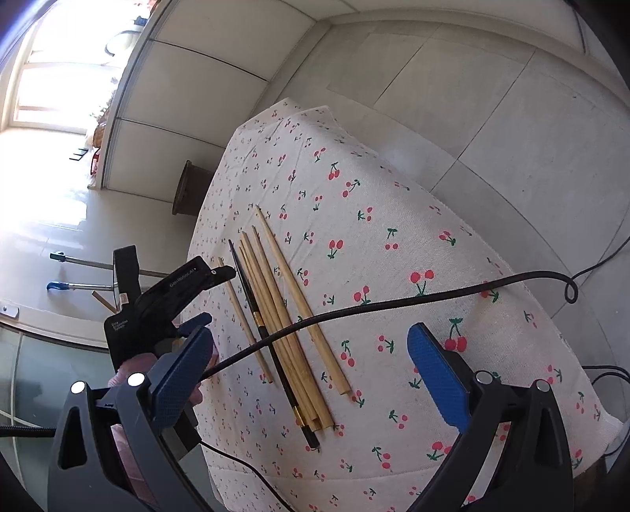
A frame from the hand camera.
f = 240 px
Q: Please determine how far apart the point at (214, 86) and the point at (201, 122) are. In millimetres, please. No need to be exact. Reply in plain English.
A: Best guess: 191 mm.
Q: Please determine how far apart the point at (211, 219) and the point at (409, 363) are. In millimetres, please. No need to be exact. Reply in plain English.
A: ~451 mm
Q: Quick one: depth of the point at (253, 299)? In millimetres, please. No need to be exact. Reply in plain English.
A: 265 mm, roughly.
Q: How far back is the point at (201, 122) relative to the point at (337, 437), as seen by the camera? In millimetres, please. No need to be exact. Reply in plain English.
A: Just about 796 mm.
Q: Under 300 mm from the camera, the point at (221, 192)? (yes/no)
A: no
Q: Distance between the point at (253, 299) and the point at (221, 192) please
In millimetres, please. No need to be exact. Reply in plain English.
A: About 262 mm apart.
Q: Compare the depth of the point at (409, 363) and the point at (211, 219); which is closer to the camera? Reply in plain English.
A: The point at (409, 363) is closer to the camera.
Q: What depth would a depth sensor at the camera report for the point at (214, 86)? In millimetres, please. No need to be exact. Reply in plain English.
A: The camera is 836 mm from the point at (214, 86).
